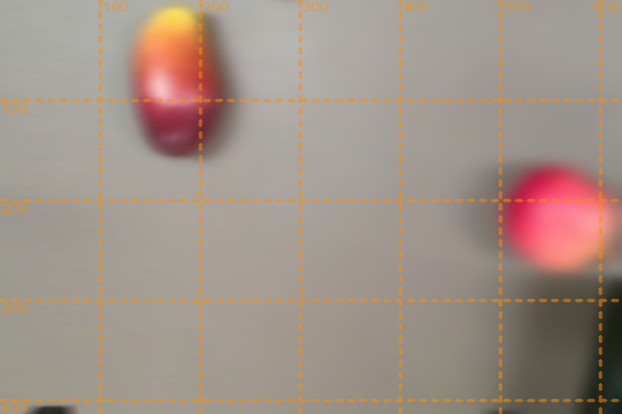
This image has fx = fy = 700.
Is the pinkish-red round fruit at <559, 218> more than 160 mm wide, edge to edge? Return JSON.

{"answer": false}

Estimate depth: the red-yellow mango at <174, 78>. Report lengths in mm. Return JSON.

{"answer_mm": 550}

